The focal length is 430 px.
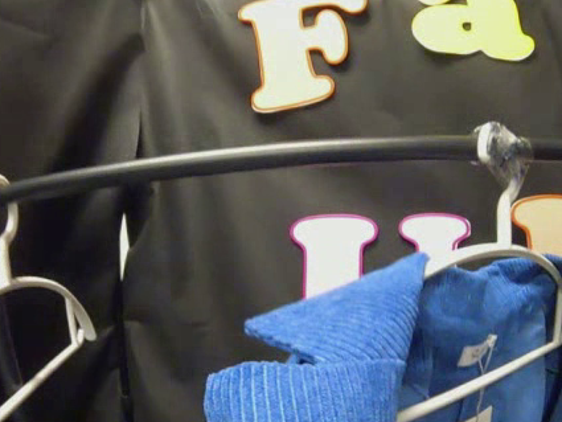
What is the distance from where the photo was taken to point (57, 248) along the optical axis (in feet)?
2.039

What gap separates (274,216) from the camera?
762mm

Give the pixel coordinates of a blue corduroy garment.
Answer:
(475, 418)

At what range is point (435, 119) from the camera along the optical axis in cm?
69.5

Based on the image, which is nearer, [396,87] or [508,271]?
[508,271]

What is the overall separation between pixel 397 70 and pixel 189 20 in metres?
0.473

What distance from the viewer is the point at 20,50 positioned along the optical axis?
533mm

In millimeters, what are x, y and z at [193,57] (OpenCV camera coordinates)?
(-181, -379, 840)

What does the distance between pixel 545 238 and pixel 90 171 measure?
65.5 cm

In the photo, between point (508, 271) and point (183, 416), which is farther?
point (183, 416)

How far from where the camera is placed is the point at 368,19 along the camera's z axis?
0.739 metres

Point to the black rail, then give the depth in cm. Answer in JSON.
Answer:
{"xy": [290, 156], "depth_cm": 25.5}

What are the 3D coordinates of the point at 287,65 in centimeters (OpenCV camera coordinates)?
(1.3, -32.6, 78.4)

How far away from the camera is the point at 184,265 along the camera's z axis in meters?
0.767

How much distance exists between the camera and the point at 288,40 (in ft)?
2.580

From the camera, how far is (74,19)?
655 millimetres

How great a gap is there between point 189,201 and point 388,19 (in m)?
0.555

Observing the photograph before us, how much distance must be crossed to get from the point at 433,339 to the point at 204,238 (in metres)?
0.603

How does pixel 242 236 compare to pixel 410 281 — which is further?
pixel 242 236
